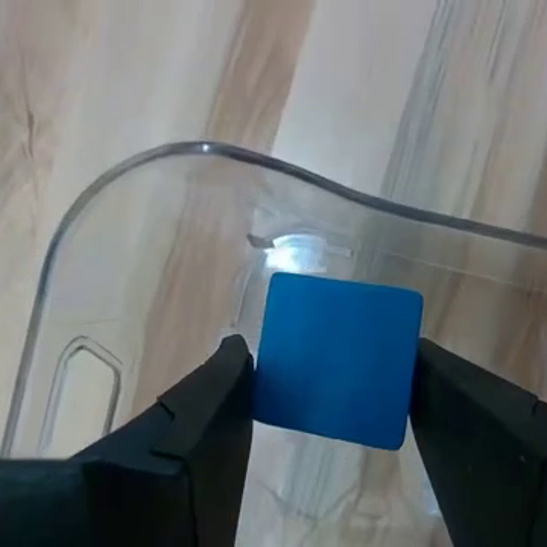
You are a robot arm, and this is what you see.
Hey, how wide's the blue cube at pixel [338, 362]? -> I'd estimate 30 millimeters.
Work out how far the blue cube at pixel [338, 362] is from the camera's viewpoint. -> That's 96 millimeters.
